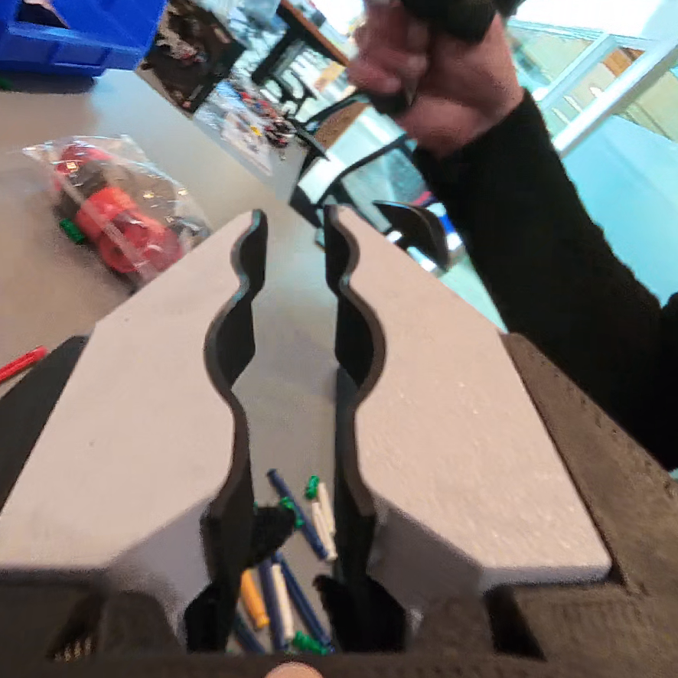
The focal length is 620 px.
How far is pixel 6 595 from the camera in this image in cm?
6.2

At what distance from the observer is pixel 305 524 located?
35.4 cm

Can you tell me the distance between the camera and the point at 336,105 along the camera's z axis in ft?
9.98

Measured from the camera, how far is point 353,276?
108 mm
